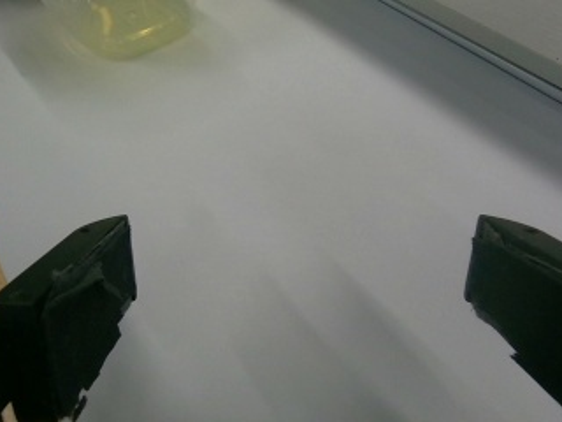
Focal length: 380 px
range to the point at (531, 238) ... 8.0 centimetres.
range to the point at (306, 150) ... 17.4 centimetres.
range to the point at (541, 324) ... 7.4 centimetres.
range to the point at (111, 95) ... 19.3 centimetres.
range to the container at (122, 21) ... 22.5 centimetres.
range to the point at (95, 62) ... 20.6 centimetres.
